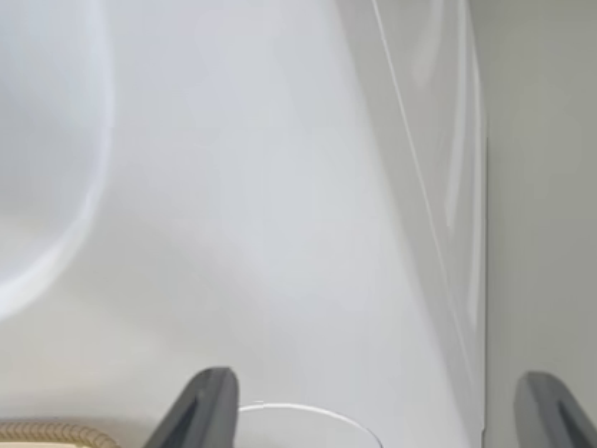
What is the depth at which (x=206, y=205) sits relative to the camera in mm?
293

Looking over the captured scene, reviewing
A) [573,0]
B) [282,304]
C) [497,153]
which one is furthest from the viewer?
[573,0]

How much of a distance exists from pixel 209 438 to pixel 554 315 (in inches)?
19.05

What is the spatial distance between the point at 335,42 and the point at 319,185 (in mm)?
61

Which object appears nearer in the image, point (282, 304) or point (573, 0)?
point (282, 304)

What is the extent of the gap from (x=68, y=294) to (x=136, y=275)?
44 mm

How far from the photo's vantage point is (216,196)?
11.36 inches

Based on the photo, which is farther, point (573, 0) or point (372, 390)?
point (573, 0)

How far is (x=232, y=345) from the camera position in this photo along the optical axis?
36.0 centimetres

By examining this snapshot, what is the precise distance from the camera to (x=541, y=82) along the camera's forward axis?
0.758 meters

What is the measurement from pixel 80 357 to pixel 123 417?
61mm

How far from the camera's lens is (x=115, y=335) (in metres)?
0.369

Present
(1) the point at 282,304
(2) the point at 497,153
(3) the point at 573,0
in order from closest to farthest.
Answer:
1. (1) the point at 282,304
2. (2) the point at 497,153
3. (3) the point at 573,0

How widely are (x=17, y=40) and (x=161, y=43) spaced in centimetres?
6.6

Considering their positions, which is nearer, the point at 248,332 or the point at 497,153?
the point at 248,332

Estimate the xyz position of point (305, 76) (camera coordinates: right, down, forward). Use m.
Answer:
(0.003, -0.049, 0.242)

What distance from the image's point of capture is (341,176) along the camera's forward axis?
0.882 ft

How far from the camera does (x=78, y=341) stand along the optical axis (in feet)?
1.245

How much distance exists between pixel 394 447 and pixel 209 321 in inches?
5.59

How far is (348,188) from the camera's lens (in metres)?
0.272

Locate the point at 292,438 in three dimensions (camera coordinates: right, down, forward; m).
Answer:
(-0.003, 0.129, 0.416)

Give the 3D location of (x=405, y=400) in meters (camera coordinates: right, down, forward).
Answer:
(0.058, 0.094, 0.368)

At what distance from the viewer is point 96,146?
29.1 centimetres
